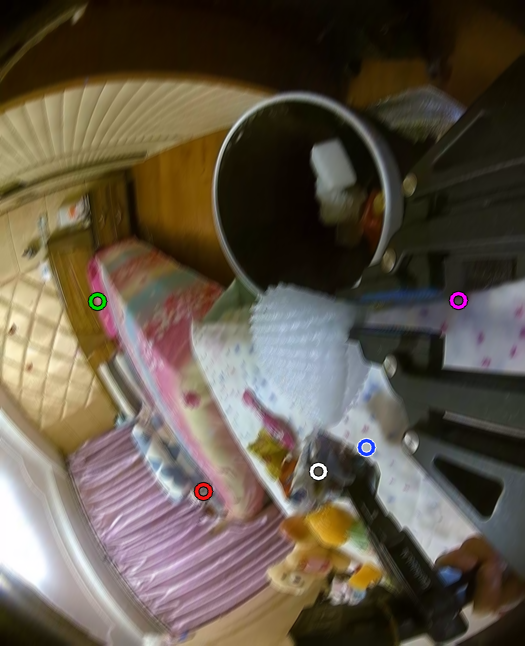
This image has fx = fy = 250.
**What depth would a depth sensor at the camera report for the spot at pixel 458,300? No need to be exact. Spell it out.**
Five inches

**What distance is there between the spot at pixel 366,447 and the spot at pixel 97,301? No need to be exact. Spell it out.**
Seventy-nine inches

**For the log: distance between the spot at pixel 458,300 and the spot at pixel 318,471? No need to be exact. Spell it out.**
Six inches

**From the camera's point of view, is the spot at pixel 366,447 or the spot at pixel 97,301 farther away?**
The spot at pixel 97,301

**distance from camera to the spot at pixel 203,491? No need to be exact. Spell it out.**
Fifty-seven inches

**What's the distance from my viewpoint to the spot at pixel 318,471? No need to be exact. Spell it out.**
Six inches

